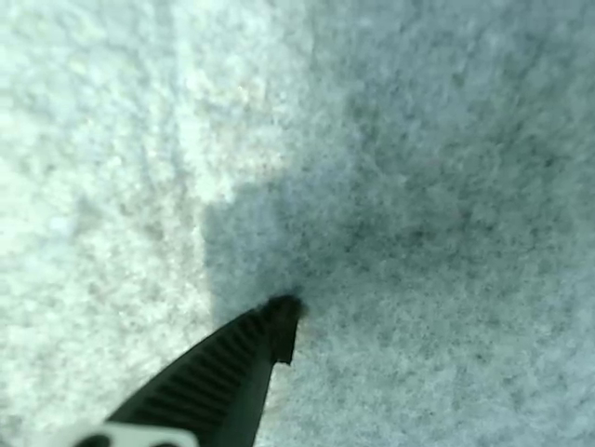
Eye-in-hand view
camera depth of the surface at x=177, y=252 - 0.103 metres.
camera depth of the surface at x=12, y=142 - 0.085 metres.
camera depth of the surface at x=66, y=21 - 0.079 metres.
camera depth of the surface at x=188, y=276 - 0.106 metres.
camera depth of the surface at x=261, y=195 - 0.100 metres.
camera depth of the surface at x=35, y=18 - 0.076 metres.
